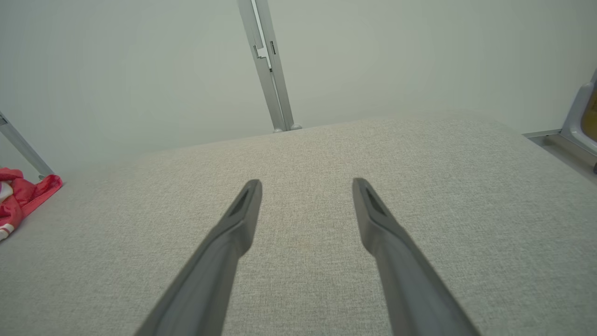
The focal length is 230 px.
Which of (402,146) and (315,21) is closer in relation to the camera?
(402,146)

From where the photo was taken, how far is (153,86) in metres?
0.655

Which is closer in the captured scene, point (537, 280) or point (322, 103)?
point (537, 280)

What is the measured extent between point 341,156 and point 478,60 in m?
0.600

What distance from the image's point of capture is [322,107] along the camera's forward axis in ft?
2.347

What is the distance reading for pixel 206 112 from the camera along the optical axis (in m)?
0.705

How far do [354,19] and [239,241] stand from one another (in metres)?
0.664

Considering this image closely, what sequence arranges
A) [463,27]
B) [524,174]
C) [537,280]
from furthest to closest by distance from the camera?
1. [463,27]
2. [524,174]
3. [537,280]

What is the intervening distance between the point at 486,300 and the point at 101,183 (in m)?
0.543

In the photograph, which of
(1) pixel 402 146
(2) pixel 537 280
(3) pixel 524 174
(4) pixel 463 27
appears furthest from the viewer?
(4) pixel 463 27

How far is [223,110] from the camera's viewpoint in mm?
704

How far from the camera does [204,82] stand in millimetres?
656

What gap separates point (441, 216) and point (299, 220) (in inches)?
5.44

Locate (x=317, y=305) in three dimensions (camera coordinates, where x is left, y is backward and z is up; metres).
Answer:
(-0.015, -0.176, -0.107)

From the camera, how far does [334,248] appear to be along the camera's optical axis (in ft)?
0.687

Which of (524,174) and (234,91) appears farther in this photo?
(234,91)

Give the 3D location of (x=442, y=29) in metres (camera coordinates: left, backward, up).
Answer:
(-0.375, -0.587, 0.356)

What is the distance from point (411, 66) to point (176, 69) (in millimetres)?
657

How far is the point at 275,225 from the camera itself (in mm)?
241

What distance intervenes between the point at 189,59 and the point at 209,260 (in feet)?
2.274

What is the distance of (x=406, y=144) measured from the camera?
324mm

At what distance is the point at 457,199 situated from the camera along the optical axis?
0.233 metres

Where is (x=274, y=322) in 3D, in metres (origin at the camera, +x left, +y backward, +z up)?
(0.018, -0.172, -0.117)
